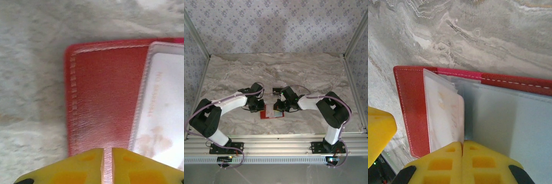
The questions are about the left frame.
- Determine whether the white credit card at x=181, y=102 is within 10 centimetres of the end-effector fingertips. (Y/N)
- Y
